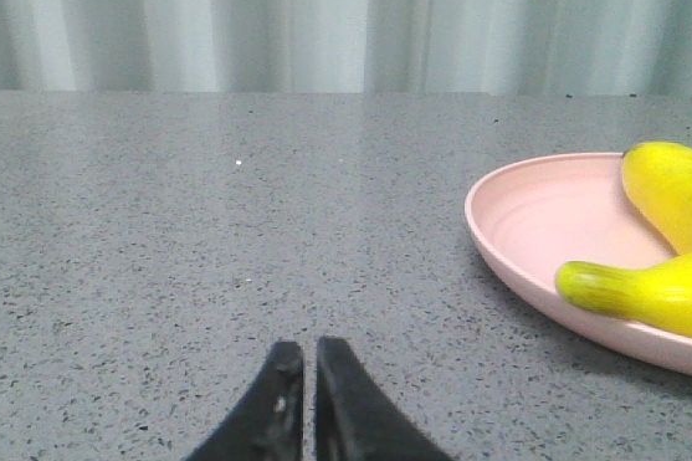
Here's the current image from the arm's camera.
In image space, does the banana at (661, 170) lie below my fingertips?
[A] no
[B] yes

[A] no

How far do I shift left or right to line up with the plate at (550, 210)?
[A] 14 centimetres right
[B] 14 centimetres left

[A] 14 centimetres right

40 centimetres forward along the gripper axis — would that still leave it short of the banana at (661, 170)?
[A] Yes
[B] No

[B] No

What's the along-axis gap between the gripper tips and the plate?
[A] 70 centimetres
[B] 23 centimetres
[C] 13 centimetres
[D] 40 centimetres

[B] 23 centimetres

